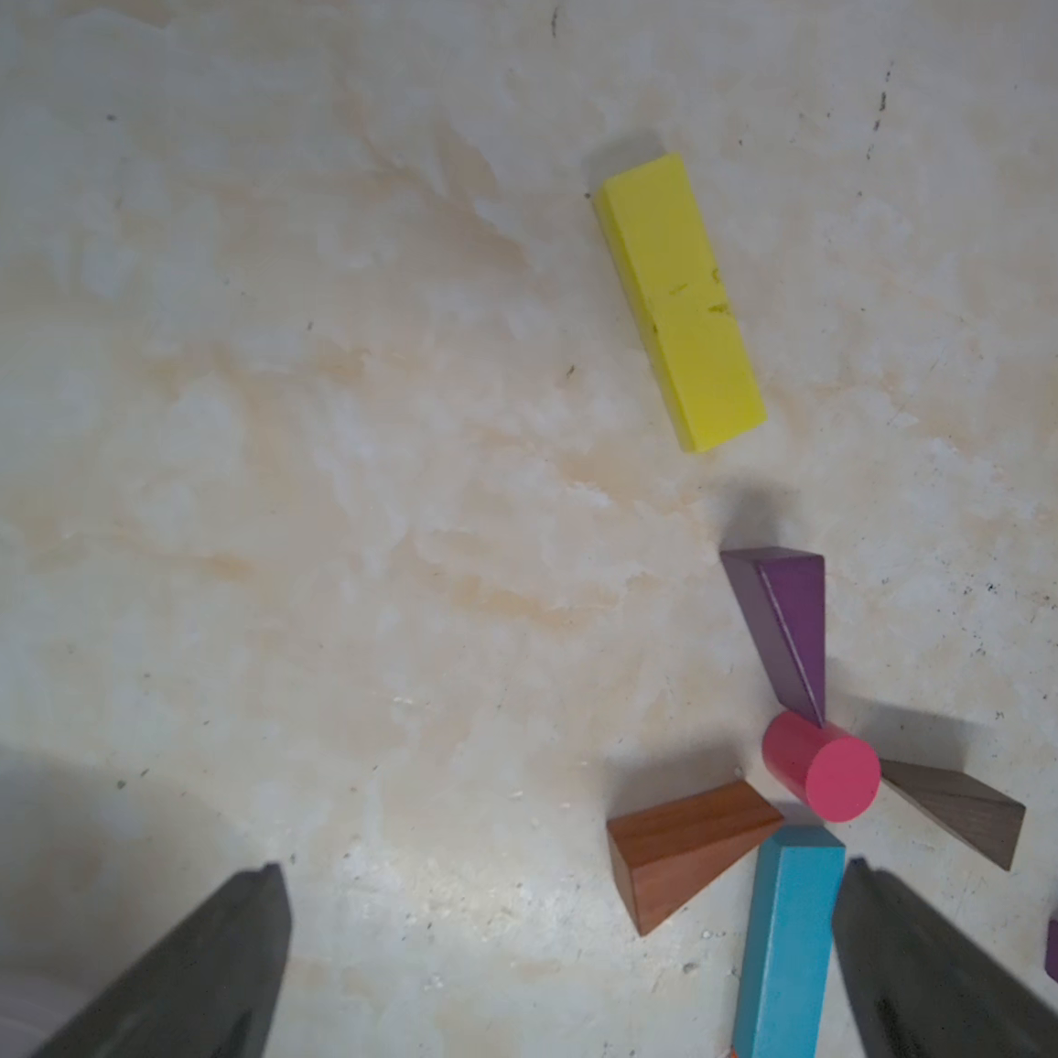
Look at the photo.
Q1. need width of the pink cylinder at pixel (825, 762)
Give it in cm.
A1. 2.7 centimetres

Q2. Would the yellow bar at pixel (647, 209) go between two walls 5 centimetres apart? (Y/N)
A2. Y

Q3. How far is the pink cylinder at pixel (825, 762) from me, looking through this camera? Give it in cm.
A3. 21.6 centimetres

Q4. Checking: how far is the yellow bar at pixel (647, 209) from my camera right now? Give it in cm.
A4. 20.3 centimetres

